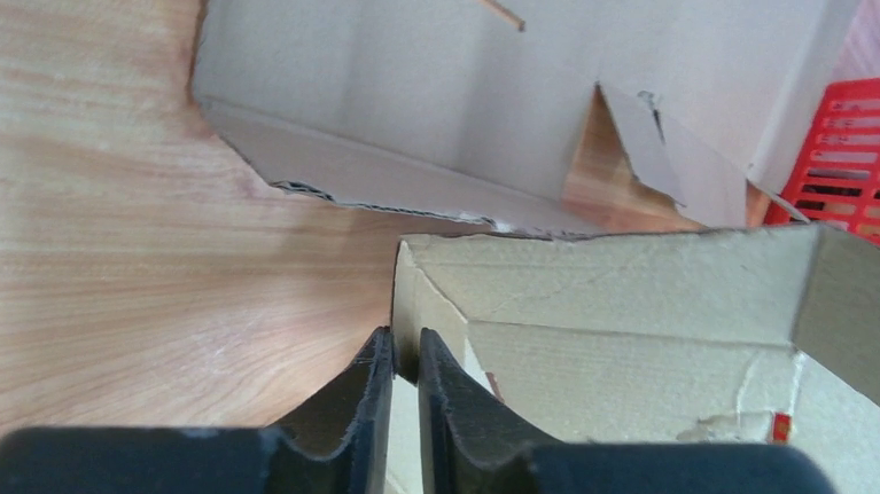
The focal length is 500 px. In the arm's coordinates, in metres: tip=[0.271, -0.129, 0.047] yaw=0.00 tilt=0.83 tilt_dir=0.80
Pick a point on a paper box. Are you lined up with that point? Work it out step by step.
Paper box: at (395, 106)
Spot straight below the gripper: (333, 296)
Offset right in the picture: about 0.024 m
Offset up in the picture: about 0.066 m
Picture right, in the arm's axes = (cos(yaw), sin(yaw)) = (cos(0.00), sin(0.00)) = (1.000, 0.000)
Picture up, in the arm's axes = (-sin(yaw), cos(yaw)) = (0.000, 1.000)
Move = offset right * picture right + offset up * picture up = 0.024 * (1.000, 0.000) + 0.066 * (0.000, 1.000) = (0.024, 0.066) m
Target = tip + move = (0.271, -0.129) + (0.024, 0.066) = (0.295, -0.063) m
Length of the move = sqrt(0.024^2 + 0.066^2) = 0.070 m
Lined up (within 0.02 m)? 0.070 >= 0.02, so no
